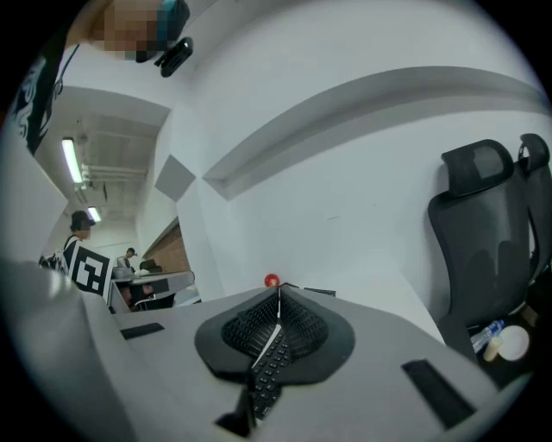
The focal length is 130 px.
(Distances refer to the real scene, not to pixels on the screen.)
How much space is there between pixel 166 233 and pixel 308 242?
2.080 metres

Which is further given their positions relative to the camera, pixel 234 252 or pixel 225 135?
pixel 234 252

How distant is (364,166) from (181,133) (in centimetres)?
109.1

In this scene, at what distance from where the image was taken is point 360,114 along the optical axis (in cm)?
43.1

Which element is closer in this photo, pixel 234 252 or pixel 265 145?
pixel 265 145

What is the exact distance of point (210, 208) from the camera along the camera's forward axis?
75.0 centimetres

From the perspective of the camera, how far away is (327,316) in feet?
0.199

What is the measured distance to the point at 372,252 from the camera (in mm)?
470

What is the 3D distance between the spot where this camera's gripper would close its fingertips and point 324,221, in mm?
511

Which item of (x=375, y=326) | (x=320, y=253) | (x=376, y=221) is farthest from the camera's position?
(x=320, y=253)

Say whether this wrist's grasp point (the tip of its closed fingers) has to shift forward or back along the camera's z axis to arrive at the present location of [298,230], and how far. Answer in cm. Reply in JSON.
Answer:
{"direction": "forward", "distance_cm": 52.3}

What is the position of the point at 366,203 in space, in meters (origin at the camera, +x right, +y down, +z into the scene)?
(0.368, -0.074, 0.470)

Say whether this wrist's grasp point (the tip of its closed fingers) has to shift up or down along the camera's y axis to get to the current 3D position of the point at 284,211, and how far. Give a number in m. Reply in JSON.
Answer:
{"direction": "up", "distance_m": 0.101}

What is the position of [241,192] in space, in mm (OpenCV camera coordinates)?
(-227, -179, 798)

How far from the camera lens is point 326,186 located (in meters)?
0.548

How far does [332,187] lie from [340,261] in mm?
328

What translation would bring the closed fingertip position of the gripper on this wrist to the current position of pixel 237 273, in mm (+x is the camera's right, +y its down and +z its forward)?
(-244, 278, 673)

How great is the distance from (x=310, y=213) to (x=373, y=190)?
290 millimetres

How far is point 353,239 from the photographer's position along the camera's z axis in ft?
1.665

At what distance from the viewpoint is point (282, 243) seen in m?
0.680

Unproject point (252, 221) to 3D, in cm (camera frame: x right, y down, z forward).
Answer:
(-14.8, 0.1, 77.1)

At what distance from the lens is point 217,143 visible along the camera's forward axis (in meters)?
0.639

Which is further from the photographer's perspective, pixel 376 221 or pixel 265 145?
pixel 265 145

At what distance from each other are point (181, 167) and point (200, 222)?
0.364 meters

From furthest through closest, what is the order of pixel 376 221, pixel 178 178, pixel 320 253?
pixel 178 178, pixel 320 253, pixel 376 221

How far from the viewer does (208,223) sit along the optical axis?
0.720 m

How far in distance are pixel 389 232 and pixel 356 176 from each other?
268 mm
